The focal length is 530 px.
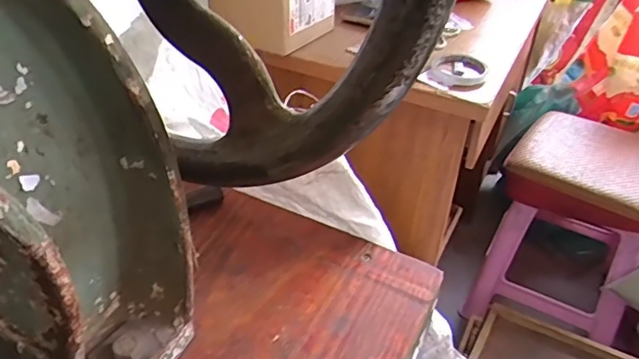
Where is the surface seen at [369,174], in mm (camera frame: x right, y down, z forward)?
(96, -9, 1008)

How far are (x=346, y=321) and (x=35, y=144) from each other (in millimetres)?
275

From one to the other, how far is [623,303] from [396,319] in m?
0.896

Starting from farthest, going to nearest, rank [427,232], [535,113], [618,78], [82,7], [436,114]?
[535,113] → [618,78] → [427,232] → [436,114] → [82,7]

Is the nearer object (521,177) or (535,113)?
(521,177)

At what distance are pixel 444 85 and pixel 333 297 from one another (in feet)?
1.457

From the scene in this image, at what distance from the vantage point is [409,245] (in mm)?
1091

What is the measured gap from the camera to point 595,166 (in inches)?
43.90

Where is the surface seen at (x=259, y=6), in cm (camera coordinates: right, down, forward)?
(-9.3, -26.6, 80.9)

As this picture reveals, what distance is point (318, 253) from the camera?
1.663 ft

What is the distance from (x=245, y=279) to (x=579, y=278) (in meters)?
1.327

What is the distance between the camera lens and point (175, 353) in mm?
404

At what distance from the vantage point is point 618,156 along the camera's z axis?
1139 millimetres

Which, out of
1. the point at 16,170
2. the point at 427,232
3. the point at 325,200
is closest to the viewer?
the point at 16,170

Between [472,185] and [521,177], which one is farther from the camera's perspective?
[472,185]

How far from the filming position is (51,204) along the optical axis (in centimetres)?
33.0

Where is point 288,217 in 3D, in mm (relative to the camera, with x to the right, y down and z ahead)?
(-33, 40, 548)

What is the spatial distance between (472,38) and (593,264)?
2.824ft

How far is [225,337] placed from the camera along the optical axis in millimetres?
431

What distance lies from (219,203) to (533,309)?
97.9 centimetres

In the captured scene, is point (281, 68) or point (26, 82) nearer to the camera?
point (26, 82)

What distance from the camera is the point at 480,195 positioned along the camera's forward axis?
1.581 meters

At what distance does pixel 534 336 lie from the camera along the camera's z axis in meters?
1.101
